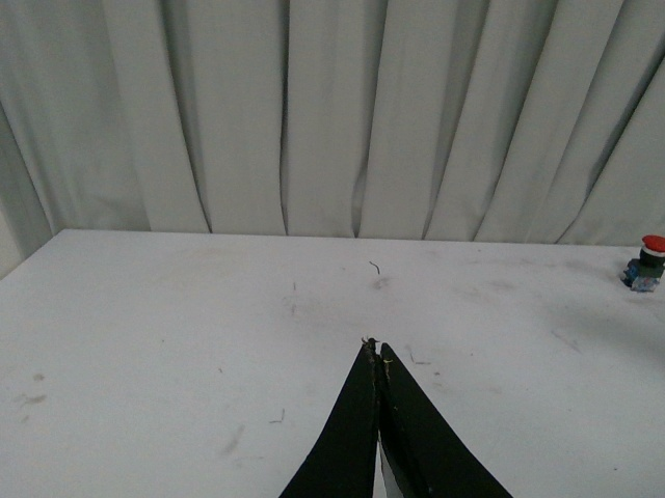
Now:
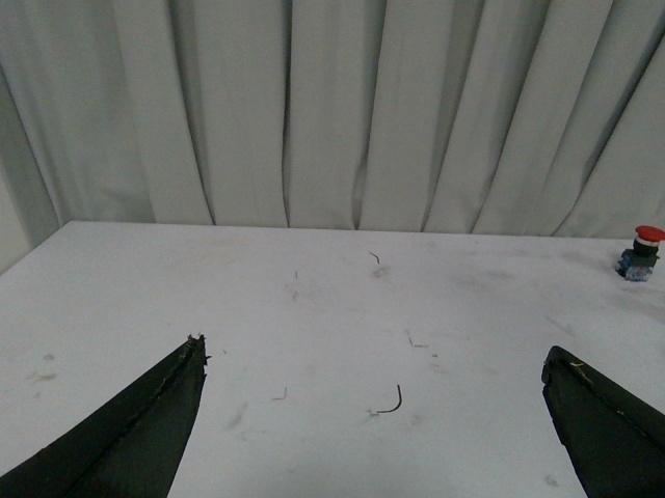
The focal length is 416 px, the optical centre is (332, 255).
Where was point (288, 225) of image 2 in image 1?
[286, 233]
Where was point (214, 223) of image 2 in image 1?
[210, 231]
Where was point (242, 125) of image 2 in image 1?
[238, 131]
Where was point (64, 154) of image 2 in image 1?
[56, 161]
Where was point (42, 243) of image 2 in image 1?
[33, 253]
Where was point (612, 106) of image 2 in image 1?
[619, 112]
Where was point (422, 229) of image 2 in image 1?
[423, 237]
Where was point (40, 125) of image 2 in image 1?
[29, 131]
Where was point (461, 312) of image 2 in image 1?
[464, 326]
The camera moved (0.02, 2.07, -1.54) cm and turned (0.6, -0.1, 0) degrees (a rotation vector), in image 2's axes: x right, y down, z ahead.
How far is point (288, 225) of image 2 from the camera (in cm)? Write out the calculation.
Match in image 1: (286, 233)
Lens distortion: small
Without the rotation = (286, 233) rotated by (-0.6, 0.1, 0) degrees = (287, 237)
Parallax in y = 237 - 225 = 12 px
Pixels from centre = 237 - 255 = -18 px
Depth = (focal length * move down - pixels from centre * move ahead) / parallax = (416 * 2.07 - (-18) * (-1.54)) / 12 = (861.12 - 27.72) / 12 = 833.4 / 12 = 69.5 cm
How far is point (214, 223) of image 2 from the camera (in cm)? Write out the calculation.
Match in image 1: (210, 231)
Lens distortion: small
Without the rotation = (210, 231) rotated by (-0.6, 0.1, 0) degrees = (211, 235)
Parallax in y = 235 - 223 = 12 px
Pixels from centre = 235 - 255 = -20 px
Depth = (focal length * move down - pixels from centre * move ahead) / parallax = (416 * 2.07 - (-20) * (-1.54)) / 12 = (861.12 - 30.8) / 12 = 830.32 / 12 = 69.2 cm
